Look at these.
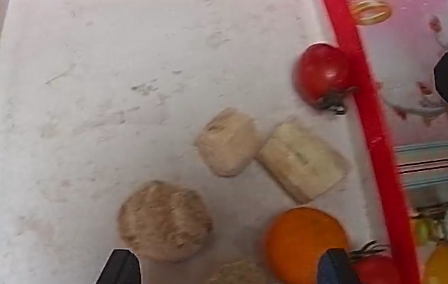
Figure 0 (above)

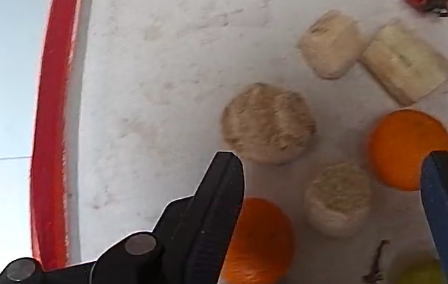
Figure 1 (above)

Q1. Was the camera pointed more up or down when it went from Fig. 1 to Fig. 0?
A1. up

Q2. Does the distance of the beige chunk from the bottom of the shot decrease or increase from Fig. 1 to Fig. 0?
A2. decrease

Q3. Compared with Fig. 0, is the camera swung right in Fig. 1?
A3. no

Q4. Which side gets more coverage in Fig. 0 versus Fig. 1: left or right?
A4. right

